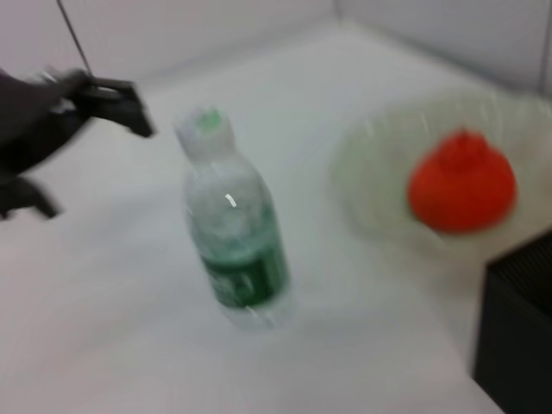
### Is the pale-green ruffled fruit plate at x=371, y=172 farther from the camera than the red-orange round orange at x=463, y=183, or is it the other way around? Answer in a sentence.
The pale-green ruffled fruit plate is deeper.

### Taking 0.2 metres as the threshold, is the spot at x=119, y=216 beyond it from the camera? (yes/no)
Yes.

### does the spot at x=126, y=230 exceed 0.9 metres in distance from the camera
(yes/no)
No.

### What distance separates the spot at x=518, y=100 from the camera (metres)? Answer in a sentence.
Its depth is about 0.545 metres.

### Can you tell how far the spot at x=94, y=36 is from the camera (metres)? Answer in a sentence.
It's 0.747 metres away.

